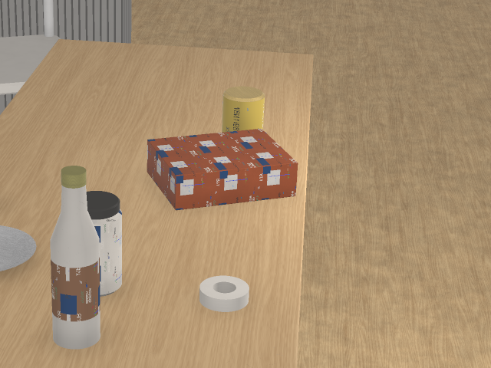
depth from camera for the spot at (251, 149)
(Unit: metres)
about 1.93m
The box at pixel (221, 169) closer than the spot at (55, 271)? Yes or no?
no
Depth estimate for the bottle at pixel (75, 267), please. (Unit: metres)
about 1.40m
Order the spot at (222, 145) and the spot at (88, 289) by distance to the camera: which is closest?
the spot at (88, 289)
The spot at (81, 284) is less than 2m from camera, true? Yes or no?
yes
